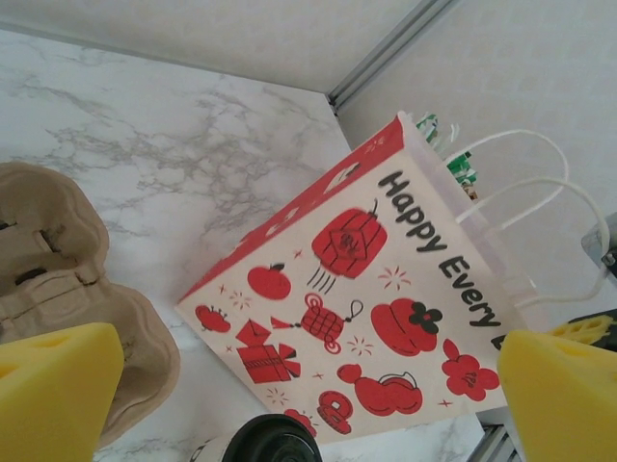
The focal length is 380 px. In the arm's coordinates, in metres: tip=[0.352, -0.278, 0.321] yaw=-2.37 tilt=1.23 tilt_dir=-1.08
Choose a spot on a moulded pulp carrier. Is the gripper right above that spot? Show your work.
Moulded pulp carrier: pixel (67, 261)
Going straight down, the gripper lands at: (68, 439)
Gap right in the image ≈ -0.051 m
Gap up in the image ≈ 0.124 m
Image right, in the arm's axes = (cos(yaw), sin(yaw)) = (cos(-2.37), sin(-2.37)) = (-0.717, -0.697)
Image up, in the arm's axes = (-sin(yaw), cos(yaw)) = (0.697, -0.717)
Move = gap right · image right + gap up · image up = -0.051 · (-0.717, -0.697) + 0.124 · (0.697, -0.717) = (0.123, -0.053) m
Goal = tip + move = (0.352, -0.278) + (0.123, -0.053) = (0.475, -0.331) m
Distance to move = √(0.123² + (-0.053)²) = 0.134 m
Lined up (within 0.02 m)? 0.134 ≥ 0.02, so no
